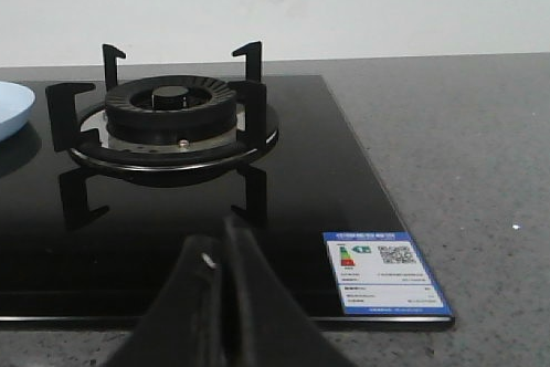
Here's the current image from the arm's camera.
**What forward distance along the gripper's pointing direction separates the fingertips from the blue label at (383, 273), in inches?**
4.9 in

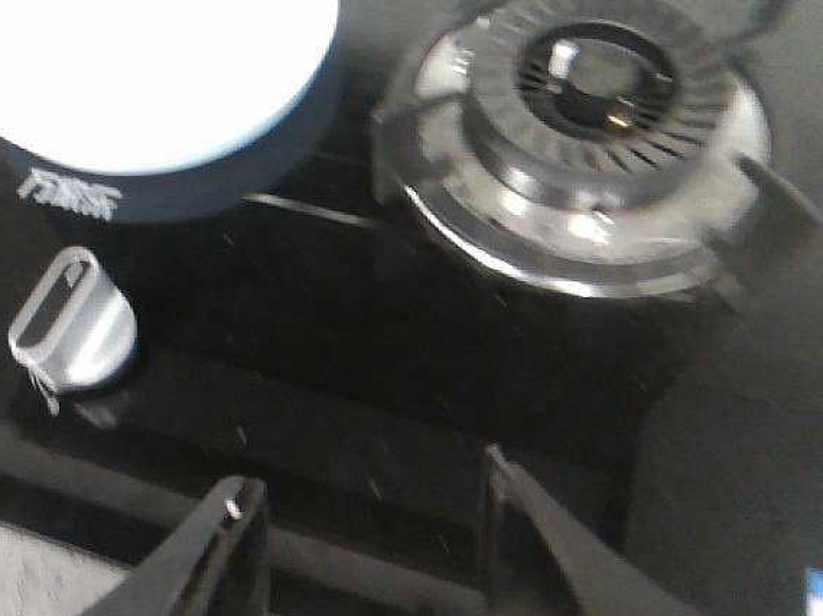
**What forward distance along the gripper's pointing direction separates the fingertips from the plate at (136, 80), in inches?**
10.6 in

